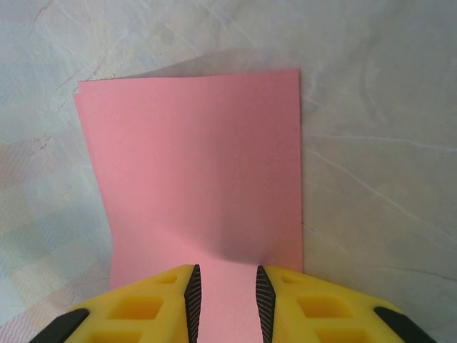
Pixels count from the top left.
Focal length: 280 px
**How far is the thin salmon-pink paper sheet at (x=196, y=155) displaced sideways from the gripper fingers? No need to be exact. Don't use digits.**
Eleven millimetres to the left

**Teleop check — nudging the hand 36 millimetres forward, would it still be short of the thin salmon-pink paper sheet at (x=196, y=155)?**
No

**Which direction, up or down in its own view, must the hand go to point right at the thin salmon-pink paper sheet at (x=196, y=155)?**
Up

